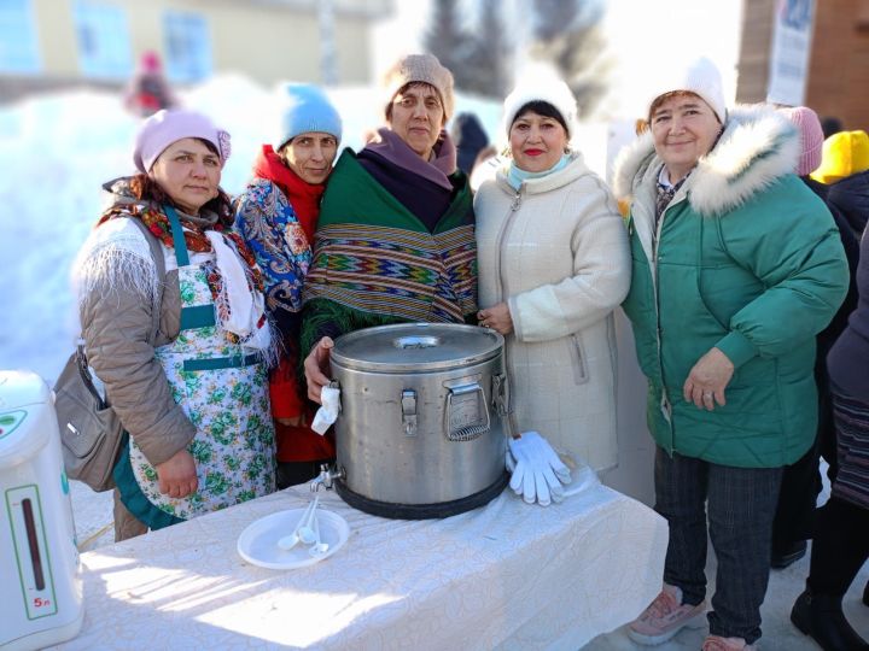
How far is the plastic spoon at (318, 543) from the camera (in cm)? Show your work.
Edges: (317, 514), (316, 555)
Actual size parallel to the image plane: about 8.6 cm
Size in pixels = sqrt((317 - 316)^2 + (555 - 514)^2) = 41 px
Focal length: about 640 px
Distance = focal length * actual size / size in pixels = 640 * 8.6 / 41 = 134.2 cm
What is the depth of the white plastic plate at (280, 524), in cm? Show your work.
Edges: (236, 547), (350, 531)
Actual size parallel to the image plane: about 25.2 cm
Size in pixels = sqrt((350 - 236)^2 + (547 - 531)^2) = 115 px
Distance = focal length * actual size / size in pixels = 640 * 25.2 / 115 = 140.2 cm
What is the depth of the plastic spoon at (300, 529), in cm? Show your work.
Edges: (315, 505), (280, 548)
Actual size parallel to the image plane: about 12.1 cm
Size in pixels = sqrt((315 - 280)^2 + (548 - 505)^2) = 55 px
Distance = focal length * actual size / size in pixels = 640 * 12.1 / 55 = 140.8 cm
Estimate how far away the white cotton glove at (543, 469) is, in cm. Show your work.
Edges: (538, 434), (539, 505)
Actual size parallel to the image plane: about 17.7 cm
Size in pixels = sqrt((539 - 538)^2 + (505 - 434)^2) = 71 px
Distance = focal length * actual size / size in pixels = 640 * 17.7 / 71 = 159.5 cm
